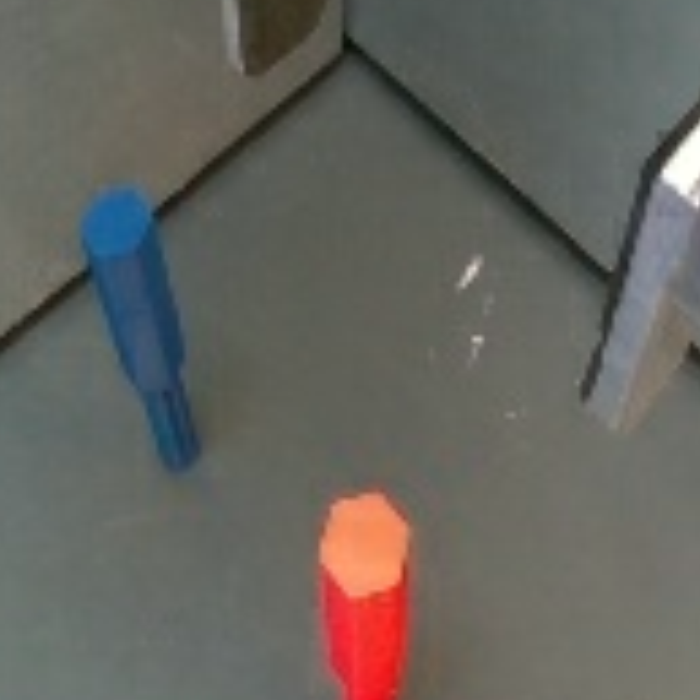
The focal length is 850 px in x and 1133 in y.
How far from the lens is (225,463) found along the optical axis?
33.6 cm

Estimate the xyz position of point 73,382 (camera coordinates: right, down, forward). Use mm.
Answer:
(-114, 10, 356)

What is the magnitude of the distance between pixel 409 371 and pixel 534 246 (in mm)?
78

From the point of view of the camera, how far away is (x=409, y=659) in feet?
0.976

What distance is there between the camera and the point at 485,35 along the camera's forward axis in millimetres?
393

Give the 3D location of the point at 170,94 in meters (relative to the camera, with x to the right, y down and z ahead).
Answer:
(-0.081, -0.087, 0.391)

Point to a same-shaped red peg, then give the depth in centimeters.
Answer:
[366, 621], 21.0 centimeters

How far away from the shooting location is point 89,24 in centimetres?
37.1

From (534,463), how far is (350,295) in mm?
98

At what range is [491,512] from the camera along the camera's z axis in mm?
322

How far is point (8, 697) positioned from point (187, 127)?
0.199 m

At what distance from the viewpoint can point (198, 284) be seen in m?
0.378

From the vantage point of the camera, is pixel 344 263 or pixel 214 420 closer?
pixel 214 420

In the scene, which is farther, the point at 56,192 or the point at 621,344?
the point at 56,192

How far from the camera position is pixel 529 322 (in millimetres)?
362

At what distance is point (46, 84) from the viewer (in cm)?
36.3
